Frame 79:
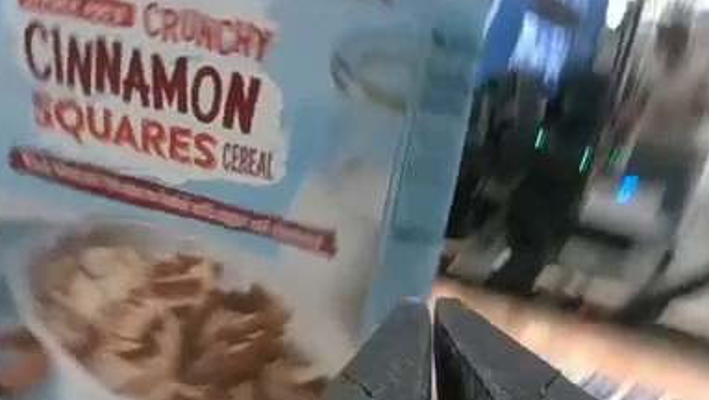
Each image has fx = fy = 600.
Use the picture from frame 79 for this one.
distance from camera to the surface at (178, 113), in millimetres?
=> 264
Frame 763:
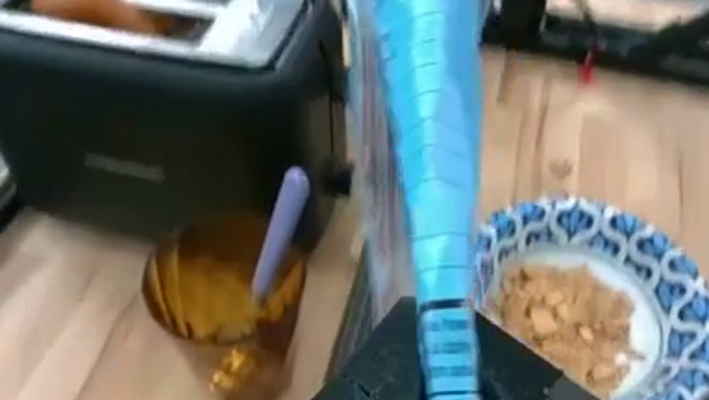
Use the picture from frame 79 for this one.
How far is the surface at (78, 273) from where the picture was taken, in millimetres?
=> 299
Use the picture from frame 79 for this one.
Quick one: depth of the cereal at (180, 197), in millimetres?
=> 275
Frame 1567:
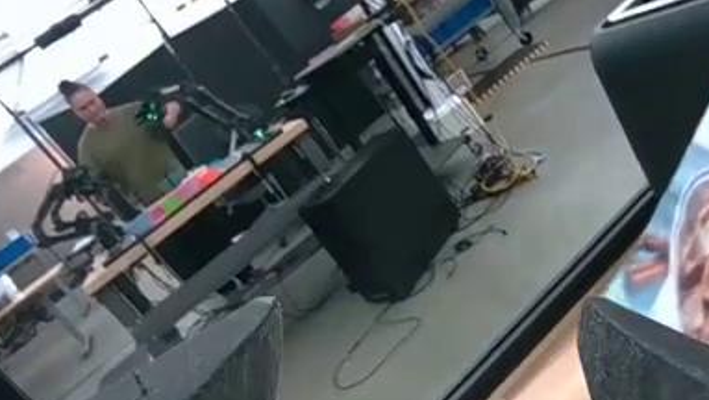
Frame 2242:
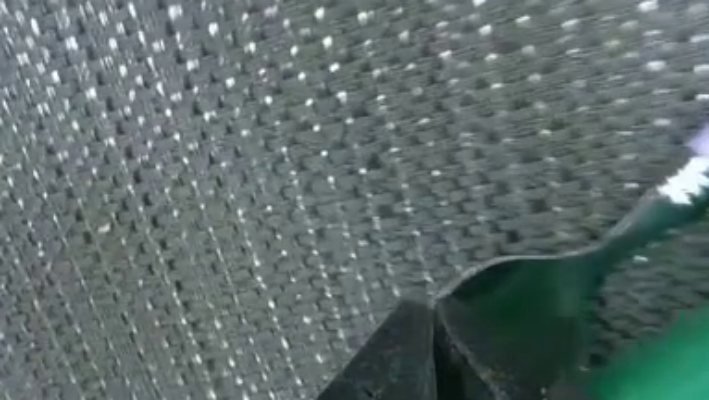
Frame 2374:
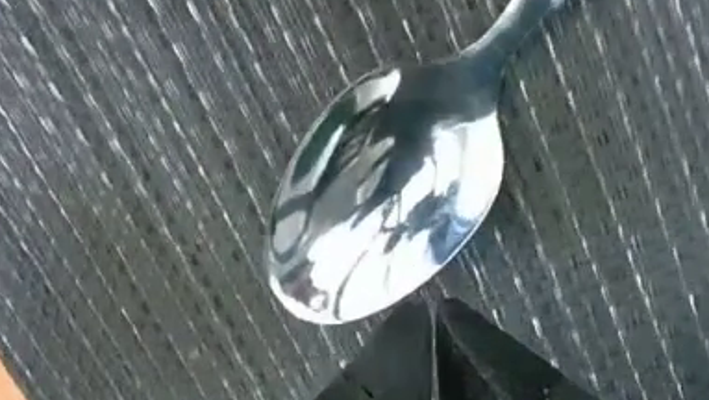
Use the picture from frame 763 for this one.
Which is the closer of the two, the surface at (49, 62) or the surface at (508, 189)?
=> surface at (49, 62)
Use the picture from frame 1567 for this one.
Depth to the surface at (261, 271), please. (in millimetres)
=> 3045
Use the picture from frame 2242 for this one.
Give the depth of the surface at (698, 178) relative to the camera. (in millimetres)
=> 112
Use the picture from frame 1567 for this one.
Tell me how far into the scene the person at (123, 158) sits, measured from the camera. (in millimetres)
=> 3014
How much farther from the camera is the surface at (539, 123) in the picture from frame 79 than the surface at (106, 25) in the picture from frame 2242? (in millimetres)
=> 527
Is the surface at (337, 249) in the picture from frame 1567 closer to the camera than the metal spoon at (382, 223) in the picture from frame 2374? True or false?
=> false
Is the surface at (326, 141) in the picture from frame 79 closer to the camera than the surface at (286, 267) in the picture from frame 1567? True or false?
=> true
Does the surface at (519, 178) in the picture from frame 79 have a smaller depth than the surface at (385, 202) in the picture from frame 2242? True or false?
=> false
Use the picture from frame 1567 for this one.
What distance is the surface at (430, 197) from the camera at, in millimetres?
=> 2692
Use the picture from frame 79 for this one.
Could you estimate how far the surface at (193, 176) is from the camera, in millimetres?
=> 270
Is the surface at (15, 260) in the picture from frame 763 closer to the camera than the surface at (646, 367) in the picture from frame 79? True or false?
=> true
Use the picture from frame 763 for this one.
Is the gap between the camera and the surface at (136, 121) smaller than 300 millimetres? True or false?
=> false
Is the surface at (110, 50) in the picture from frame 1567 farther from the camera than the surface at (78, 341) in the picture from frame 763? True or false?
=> true
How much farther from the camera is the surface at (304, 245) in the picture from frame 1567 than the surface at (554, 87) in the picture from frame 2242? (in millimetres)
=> 2871
